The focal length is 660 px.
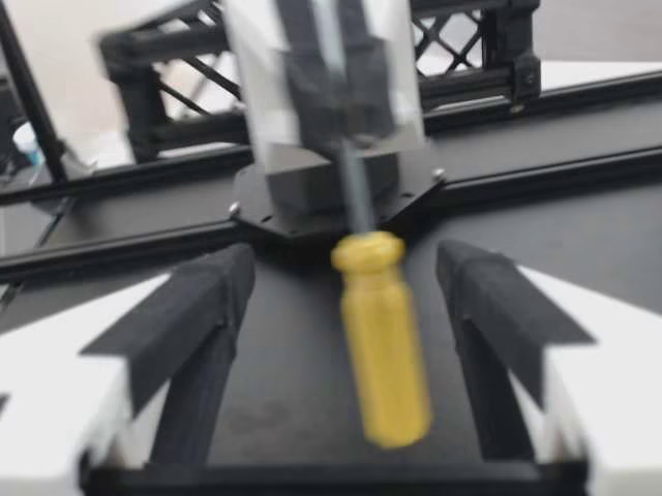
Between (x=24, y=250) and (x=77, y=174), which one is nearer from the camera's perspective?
(x=24, y=250)

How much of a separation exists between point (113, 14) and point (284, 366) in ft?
1.55

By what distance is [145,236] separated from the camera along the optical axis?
632 mm

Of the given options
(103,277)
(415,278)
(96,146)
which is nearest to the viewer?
(415,278)

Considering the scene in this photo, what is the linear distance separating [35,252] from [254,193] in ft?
0.73

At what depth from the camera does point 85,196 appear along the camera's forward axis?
2.499 ft

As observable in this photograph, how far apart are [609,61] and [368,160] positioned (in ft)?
1.26

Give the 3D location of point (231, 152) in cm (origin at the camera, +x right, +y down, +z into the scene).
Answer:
(-11.2, -12.2, 76.0)

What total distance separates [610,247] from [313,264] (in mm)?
240

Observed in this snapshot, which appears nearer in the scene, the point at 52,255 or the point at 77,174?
the point at 52,255

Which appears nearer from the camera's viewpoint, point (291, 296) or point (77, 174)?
point (291, 296)

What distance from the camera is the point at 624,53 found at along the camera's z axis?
2.536ft

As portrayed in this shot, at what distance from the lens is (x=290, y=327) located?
49.8cm

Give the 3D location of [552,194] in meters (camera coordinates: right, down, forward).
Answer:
(0.206, -0.058, 0.603)

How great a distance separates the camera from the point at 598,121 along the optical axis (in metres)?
0.71

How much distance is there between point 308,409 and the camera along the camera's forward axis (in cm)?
42.4

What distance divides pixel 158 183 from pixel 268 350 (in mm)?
353

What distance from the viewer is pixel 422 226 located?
23.28 inches

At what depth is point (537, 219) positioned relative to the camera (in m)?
0.57

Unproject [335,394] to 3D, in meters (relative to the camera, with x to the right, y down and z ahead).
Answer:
(0.005, 0.089, 0.432)

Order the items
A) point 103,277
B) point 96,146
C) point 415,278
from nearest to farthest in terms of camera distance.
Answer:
point 415,278 < point 103,277 < point 96,146

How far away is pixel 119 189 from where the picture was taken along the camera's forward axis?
0.76m

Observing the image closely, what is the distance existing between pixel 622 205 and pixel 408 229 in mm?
185
